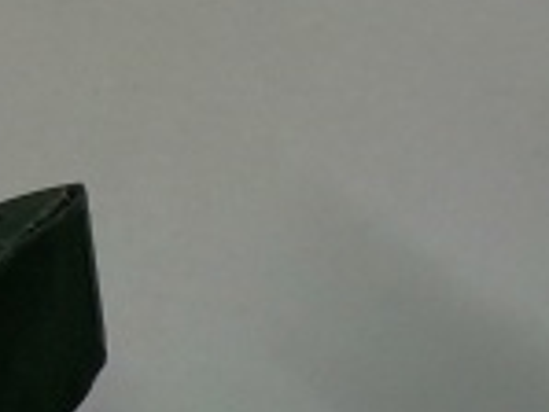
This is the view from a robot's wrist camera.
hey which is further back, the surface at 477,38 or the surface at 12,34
the surface at 12,34
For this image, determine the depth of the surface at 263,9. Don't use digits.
eighteen centimetres
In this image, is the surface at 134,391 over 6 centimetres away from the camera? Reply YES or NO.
YES
